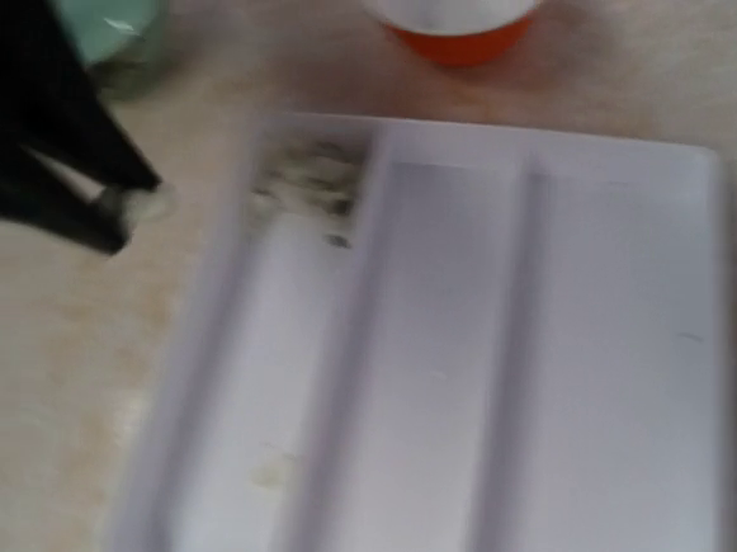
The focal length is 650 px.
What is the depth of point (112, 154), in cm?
18.7
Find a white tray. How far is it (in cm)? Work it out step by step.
Location: (463, 411)
Edge pixels: (169, 359), (727, 372)
Apparent span = √((727 − 169)² + (372 − 359)²) = 558 px
True span ≈ 28.2 cm
Distance = focal length × true span ÷ apparent span = 650 × 28.2 ÷ 558 = 32.8 cm
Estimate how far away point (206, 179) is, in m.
0.415
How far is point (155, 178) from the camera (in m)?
0.198
